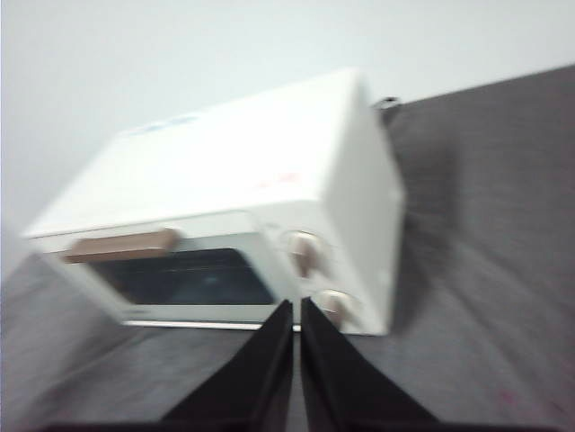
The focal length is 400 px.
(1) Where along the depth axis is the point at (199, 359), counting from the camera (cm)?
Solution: Approximately 48.5 cm.
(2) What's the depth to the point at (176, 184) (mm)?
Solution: Approximately 381 mm.
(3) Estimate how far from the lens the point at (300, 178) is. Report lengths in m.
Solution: Approximately 0.302 m.
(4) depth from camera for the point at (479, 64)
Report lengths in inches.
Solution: Approximately 25.7 in.
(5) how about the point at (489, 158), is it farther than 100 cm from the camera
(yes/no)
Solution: No.
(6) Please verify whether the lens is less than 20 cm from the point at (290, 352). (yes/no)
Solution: Yes.
